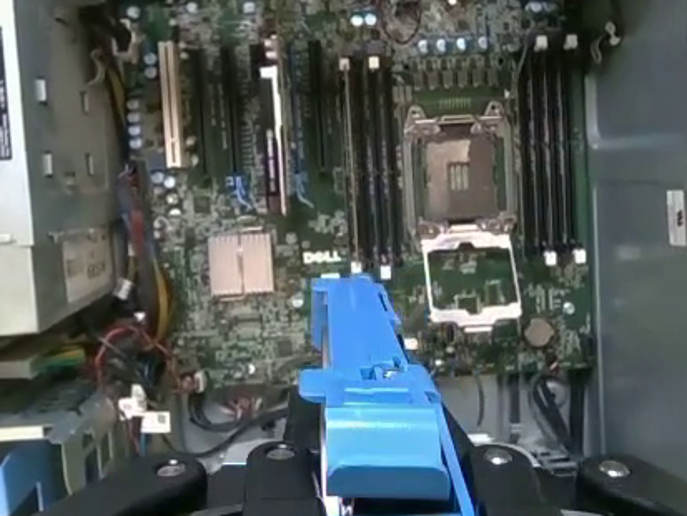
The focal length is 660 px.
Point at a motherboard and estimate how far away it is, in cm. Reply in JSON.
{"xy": [378, 122], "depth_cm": 46.5}
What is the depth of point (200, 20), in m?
0.465
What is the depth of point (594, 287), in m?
0.472
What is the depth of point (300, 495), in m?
0.102
